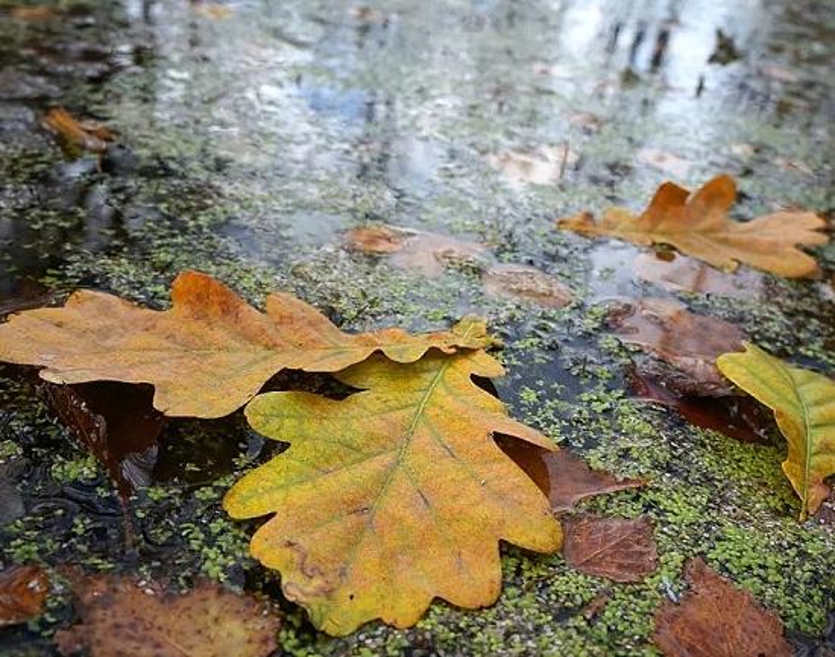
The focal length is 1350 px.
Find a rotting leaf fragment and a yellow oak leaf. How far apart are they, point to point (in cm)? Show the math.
Rotting leaf fragment: pixel (611, 546), depth ≈ 30.7 cm
Yellow oak leaf: pixel (390, 493), depth ≈ 29.5 cm
Offset in the image plane ≈ 5.2 cm
Depth offset = 30.7 − 29.5 = 1.2 cm
Straight-line distance = √(offset in the image plane² + depth offset²) = √(5.2² + 1.2²) = 5.3 cm
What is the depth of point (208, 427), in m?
0.33
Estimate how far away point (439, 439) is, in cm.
31.4
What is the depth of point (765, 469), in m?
0.34
